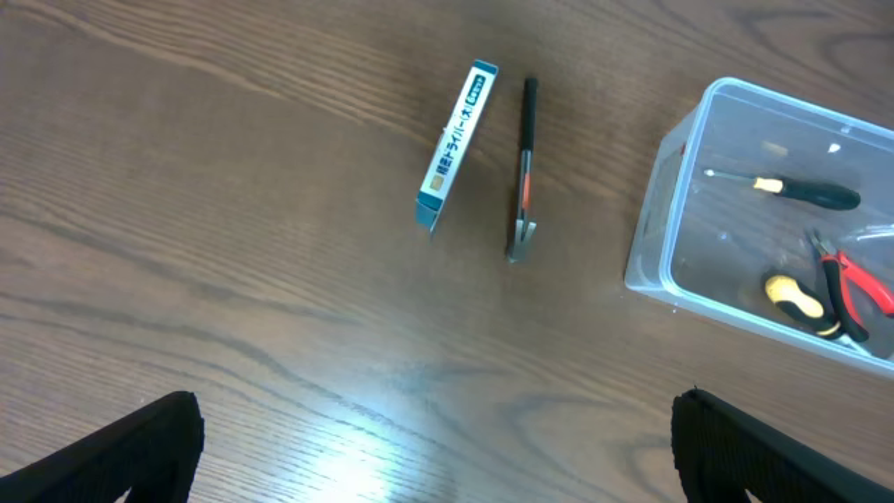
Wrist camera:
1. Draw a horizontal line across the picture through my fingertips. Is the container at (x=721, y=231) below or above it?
above
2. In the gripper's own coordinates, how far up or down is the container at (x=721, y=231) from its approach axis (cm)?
down: 10.5 cm
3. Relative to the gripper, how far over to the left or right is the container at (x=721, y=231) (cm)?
right: 26.8 cm
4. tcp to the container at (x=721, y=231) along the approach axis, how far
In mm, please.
340 mm
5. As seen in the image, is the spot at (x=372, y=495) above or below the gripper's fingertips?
below
